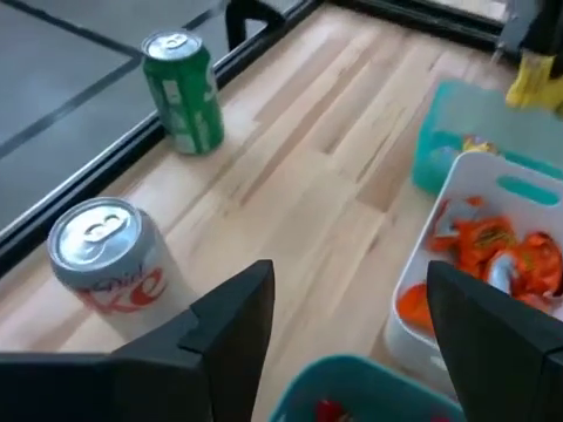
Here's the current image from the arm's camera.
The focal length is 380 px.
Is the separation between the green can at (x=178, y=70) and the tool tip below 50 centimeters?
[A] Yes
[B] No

A

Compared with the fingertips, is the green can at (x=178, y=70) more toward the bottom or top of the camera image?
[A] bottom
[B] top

B

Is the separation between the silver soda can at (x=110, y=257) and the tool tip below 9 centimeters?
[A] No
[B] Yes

A

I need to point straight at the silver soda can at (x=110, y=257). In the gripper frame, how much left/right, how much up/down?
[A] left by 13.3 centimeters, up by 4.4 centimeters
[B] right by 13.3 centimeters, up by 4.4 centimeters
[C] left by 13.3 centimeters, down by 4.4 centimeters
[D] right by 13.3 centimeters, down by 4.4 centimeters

C

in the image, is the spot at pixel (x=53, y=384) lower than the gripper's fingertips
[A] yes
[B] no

A

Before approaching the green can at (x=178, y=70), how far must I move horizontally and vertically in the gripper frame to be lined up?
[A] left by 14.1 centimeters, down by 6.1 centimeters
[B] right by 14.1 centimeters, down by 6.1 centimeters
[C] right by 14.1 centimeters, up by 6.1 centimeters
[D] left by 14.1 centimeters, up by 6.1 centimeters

D

